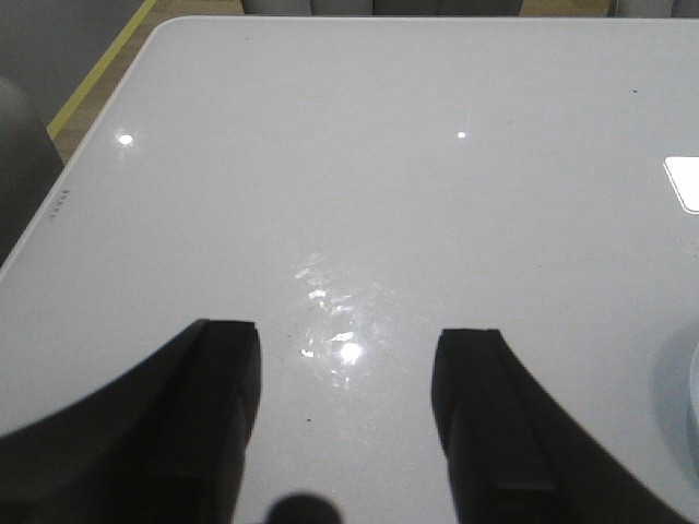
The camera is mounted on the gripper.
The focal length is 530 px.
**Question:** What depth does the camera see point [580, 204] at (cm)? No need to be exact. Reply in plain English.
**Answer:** Around 51 cm.

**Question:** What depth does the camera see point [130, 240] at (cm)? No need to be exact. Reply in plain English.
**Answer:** Around 50 cm.

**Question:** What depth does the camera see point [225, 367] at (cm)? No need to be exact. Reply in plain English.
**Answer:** Around 10 cm.

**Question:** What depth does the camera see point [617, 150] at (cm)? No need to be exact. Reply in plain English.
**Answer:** Around 56 cm.

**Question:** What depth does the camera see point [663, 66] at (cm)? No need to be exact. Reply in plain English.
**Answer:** Around 66 cm.

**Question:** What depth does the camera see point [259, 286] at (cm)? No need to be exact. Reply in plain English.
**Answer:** Around 45 cm.

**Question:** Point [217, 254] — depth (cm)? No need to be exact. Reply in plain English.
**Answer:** Roughly 48 cm.

